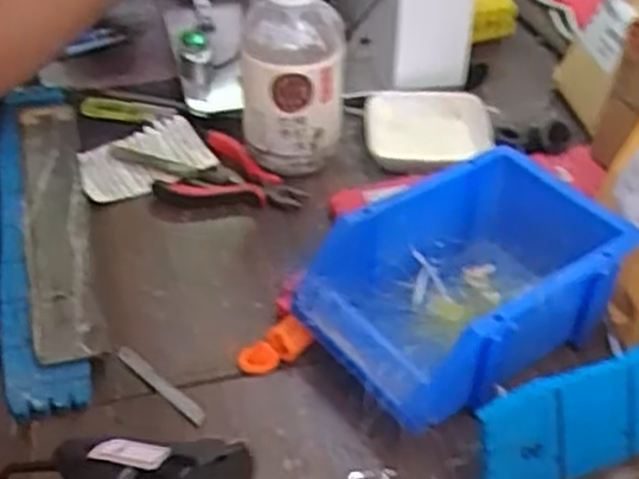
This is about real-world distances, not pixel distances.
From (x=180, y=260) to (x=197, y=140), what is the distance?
146mm

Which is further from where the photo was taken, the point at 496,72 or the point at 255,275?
the point at 496,72

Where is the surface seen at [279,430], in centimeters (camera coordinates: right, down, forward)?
(-2.4, 11.4, 51.1)

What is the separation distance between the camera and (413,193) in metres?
0.567

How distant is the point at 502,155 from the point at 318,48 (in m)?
0.167

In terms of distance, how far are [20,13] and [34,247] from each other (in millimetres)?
225

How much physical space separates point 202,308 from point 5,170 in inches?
7.98

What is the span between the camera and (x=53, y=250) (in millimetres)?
599

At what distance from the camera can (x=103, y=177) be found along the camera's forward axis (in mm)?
695

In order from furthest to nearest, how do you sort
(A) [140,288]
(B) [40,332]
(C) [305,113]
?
(C) [305,113]
(A) [140,288]
(B) [40,332]

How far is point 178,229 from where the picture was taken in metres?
0.657

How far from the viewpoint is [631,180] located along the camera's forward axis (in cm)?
54.0

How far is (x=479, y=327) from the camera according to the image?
466mm

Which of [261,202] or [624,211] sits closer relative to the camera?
[624,211]

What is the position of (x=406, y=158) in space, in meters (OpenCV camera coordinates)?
(0.070, -0.066, 0.697)

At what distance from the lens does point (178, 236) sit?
650 mm

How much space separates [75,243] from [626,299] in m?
0.377

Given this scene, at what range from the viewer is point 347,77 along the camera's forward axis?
2.813 feet

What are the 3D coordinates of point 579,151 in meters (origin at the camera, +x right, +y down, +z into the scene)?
(0.216, -0.073, 0.710)

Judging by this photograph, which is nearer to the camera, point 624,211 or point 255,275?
point 624,211

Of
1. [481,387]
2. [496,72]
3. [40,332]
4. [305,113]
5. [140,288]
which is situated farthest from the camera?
[496,72]

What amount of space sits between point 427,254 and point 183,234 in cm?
18.9

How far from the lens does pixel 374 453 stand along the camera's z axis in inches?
19.45
